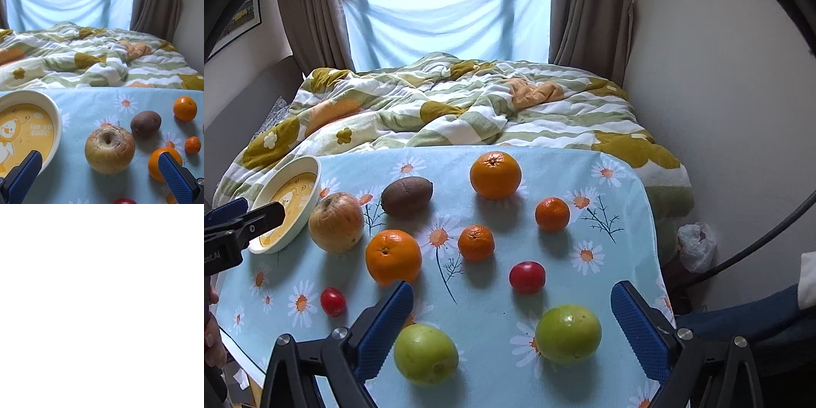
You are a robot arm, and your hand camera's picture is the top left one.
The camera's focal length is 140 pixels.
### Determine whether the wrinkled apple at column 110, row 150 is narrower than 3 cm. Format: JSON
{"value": false}

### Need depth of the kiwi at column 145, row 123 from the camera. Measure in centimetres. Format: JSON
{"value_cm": 23.0}

